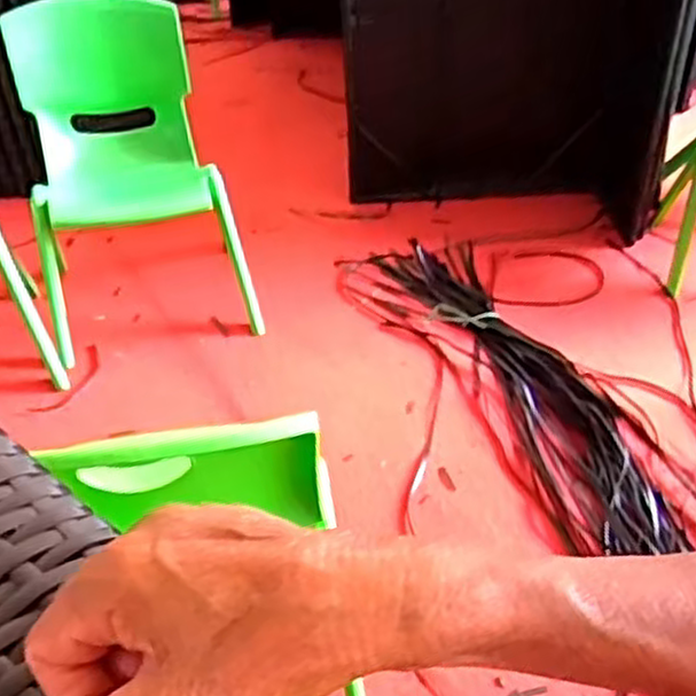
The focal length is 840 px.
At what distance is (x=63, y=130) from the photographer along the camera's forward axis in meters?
1.628

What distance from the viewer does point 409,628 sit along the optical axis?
0.210m

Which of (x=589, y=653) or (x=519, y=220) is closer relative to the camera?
(x=589, y=653)

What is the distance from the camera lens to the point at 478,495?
125.7 centimetres

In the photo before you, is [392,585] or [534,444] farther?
[534,444]

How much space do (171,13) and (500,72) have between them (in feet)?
2.492

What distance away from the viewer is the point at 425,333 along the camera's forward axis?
158.0 centimetres

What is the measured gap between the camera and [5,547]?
0.314 metres

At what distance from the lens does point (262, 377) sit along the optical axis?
149.5cm

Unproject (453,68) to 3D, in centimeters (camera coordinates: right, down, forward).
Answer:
(24.4, -62.2, 199.6)

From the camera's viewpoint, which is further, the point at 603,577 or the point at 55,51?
the point at 55,51

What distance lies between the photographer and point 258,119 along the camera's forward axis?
8.130ft

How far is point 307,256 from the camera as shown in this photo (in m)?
1.837

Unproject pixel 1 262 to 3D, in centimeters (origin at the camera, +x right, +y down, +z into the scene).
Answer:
(-55.7, -13.1, 144.9)

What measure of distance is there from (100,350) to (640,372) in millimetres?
991

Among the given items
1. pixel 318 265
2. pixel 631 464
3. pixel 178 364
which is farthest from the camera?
pixel 318 265

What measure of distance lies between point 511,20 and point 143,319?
100.5 cm

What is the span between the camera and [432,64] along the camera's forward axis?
6.607 ft

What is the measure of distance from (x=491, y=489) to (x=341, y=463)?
24.0 centimetres

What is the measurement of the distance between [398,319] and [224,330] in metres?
0.330

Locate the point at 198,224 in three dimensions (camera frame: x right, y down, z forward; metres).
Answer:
(-0.320, -0.261, 1.925)

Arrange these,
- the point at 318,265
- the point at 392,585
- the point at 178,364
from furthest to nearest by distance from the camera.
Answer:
1. the point at 318,265
2. the point at 178,364
3. the point at 392,585

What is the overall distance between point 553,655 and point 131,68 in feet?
5.052
